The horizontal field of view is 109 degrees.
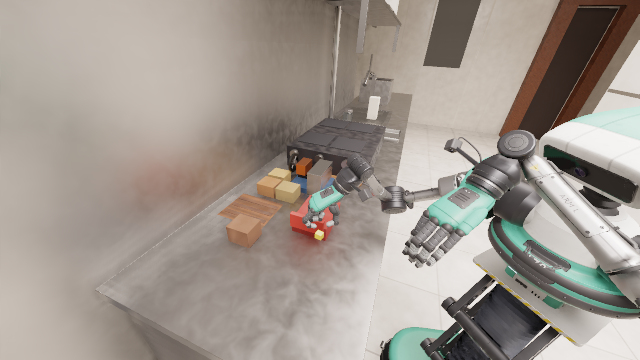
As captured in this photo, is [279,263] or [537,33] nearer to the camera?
[279,263]

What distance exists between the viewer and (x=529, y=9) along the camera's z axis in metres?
4.095

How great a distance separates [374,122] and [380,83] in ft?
3.220

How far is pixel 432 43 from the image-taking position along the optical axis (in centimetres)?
480.4

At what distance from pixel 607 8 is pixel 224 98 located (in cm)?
633.5

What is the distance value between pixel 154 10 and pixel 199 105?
0.286 meters

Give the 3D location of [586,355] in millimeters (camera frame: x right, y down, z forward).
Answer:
(1600, 1053, 1378)

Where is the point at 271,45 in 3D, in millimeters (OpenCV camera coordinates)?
(-247, -686, 1171)

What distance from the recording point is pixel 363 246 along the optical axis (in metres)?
0.843

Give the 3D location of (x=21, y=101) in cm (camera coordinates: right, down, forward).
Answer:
(-59.2, -15.6, 45.5)

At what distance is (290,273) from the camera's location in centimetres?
72.9

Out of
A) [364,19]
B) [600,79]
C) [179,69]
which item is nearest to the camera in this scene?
[179,69]

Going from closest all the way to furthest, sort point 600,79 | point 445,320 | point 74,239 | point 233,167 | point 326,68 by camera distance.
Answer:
1. point 74,239
2. point 233,167
3. point 445,320
4. point 326,68
5. point 600,79

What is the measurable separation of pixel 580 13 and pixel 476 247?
4.888 metres

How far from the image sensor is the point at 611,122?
44.6 cm

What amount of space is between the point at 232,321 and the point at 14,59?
0.711 m

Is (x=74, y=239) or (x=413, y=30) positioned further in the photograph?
(x=413, y=30)

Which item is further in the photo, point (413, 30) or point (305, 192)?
point (413, 30)

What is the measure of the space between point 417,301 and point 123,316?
1646 millimetres

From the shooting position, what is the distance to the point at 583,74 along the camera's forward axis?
4159 millimetres

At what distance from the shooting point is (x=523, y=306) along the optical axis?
695 millimetres

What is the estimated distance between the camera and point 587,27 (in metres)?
3.933

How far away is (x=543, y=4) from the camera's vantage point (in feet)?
13.151
